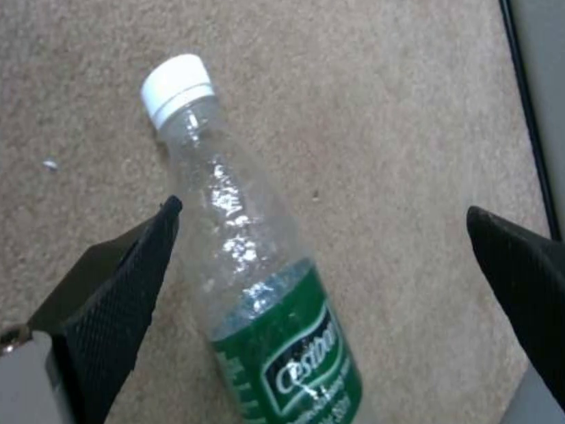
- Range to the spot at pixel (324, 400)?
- Roughly 142 millimeters.
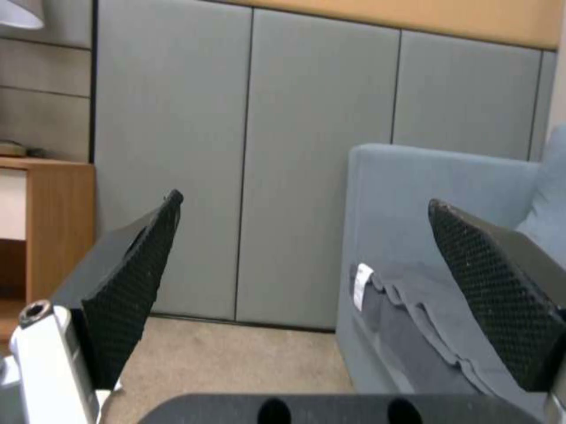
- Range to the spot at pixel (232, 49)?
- Roughly 1049 millimeters.
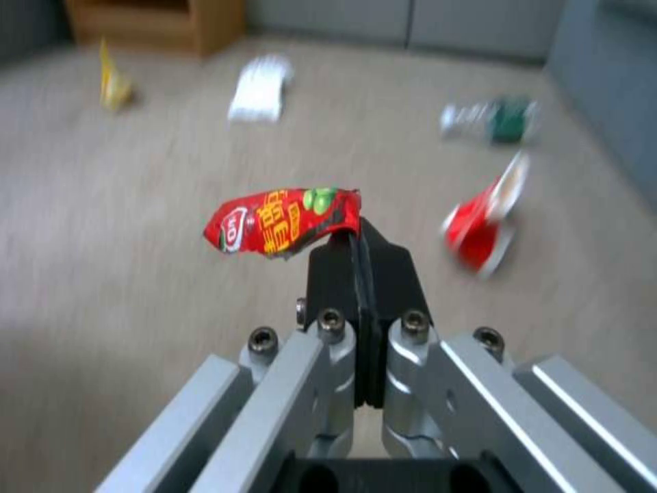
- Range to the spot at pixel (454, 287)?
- Roughly 361 millimeters.
